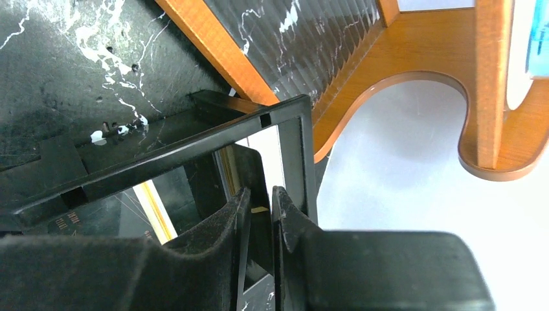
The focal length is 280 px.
- Guess how far the spot at pixel x=393, y=80 is from the lens. A rough figure will do. Write numbers in words.
- Two hundred fifty-five millimetres.
- distance from the spot at pixel x=489, y=229 to the spot at pixel x=393, y=80? A rough figure will do. Write numbers in words.
- One hundred fifty-six millimetres.
- The spot at pixel x=164, y=26 vs the spot at pixel x=489, y=229: is the first one nearer the camera? (Y/N)
- Y.
- I need to know: is the spot at pixel x=278, y=84 nearer the camera than the spot at pixel x=241, y=113 is? (Y/N)
- N.
